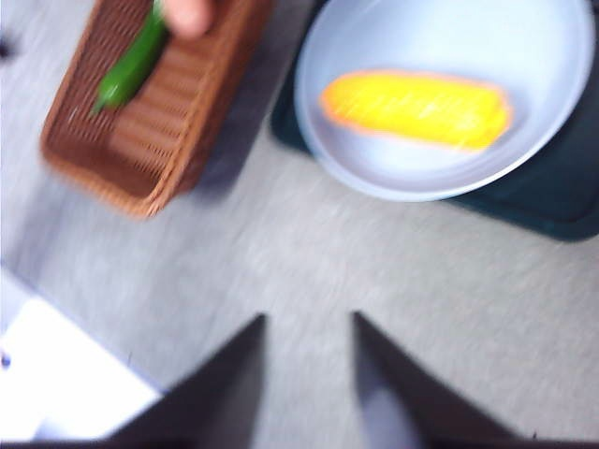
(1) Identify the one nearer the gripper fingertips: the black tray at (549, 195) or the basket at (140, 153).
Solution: the black tray
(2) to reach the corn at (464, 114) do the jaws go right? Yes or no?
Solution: yes
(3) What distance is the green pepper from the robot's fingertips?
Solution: approximately 15.6 in
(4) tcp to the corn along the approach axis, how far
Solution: approximately 6.5 in
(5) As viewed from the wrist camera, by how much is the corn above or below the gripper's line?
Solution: up by 1.6 in
